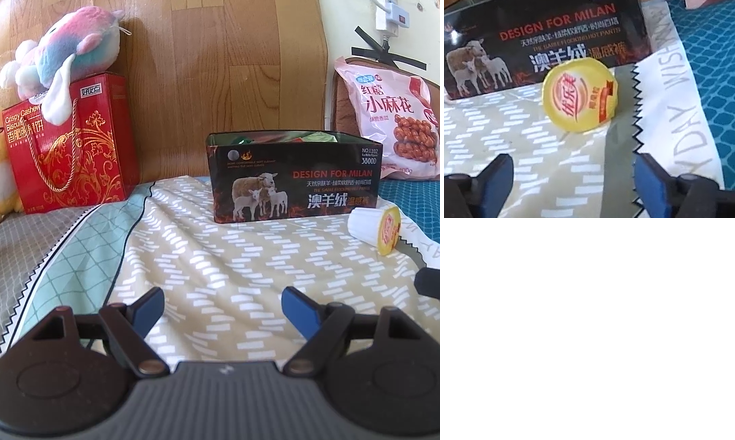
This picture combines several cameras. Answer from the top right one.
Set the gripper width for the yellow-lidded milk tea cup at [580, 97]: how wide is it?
5.0 cm

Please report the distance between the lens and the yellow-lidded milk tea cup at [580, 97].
22.1 cm

